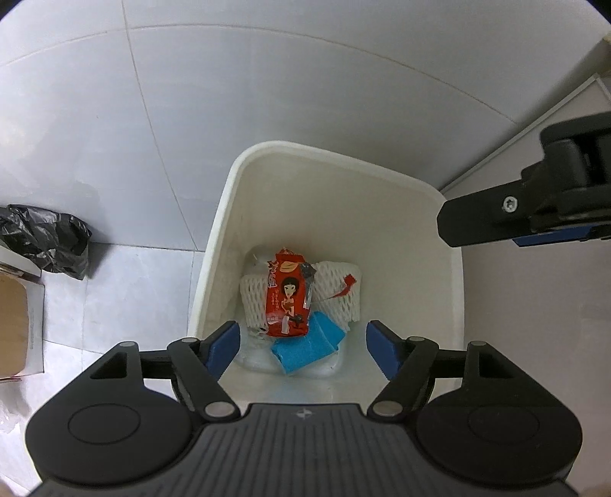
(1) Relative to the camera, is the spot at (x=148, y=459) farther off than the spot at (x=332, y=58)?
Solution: no
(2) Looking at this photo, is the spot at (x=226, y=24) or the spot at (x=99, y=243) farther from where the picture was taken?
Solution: the spot at (x=99, y=243)
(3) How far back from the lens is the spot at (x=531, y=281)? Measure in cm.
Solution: approximately 19.6cm
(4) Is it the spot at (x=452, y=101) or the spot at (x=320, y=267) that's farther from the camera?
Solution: the spot at (x=320, y=267)
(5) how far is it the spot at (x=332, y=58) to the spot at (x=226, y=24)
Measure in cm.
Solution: approximately 7.9cm
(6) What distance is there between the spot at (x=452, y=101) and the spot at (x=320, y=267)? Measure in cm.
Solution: approximately 28.4cm
